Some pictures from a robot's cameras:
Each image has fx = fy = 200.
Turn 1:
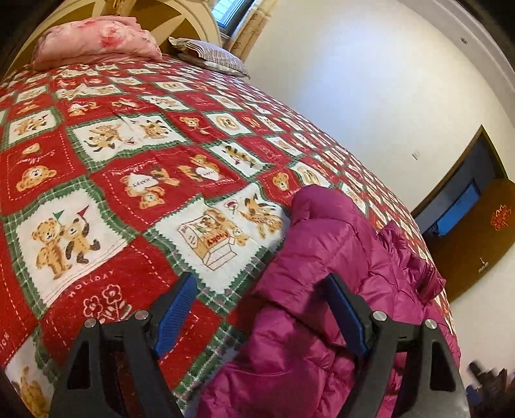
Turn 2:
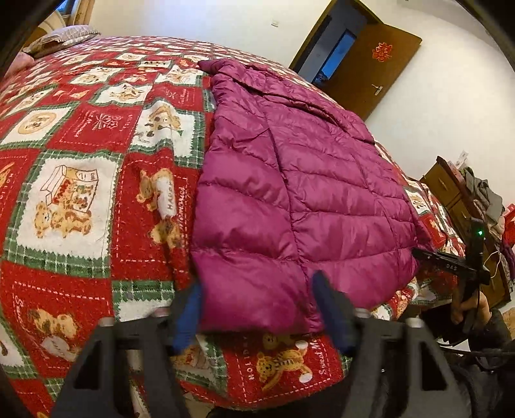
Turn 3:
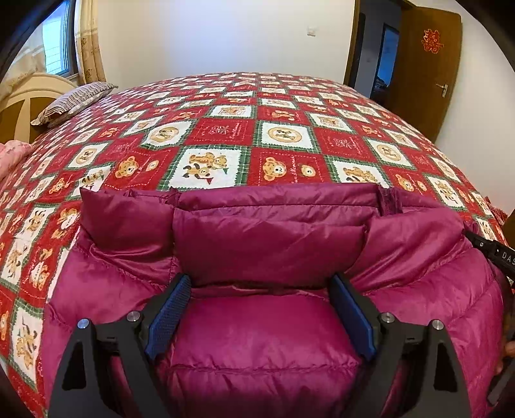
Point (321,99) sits twenty inches from the camera.
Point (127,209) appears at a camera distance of four inches.
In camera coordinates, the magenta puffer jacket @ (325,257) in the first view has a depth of five inches.
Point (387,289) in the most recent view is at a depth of four inches.
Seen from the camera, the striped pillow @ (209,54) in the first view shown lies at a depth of thirty-three inches.
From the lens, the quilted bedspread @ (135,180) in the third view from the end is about six inches away.
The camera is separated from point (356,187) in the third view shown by five inches.
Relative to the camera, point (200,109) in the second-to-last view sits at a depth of eight inches.
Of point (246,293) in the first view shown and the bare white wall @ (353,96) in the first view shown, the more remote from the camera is the bare white wall @ (353,96) in the first view shown.
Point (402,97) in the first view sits fifty-three inches from the camera.
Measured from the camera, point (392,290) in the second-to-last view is seven inches away.
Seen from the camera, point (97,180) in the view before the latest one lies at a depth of four inches.
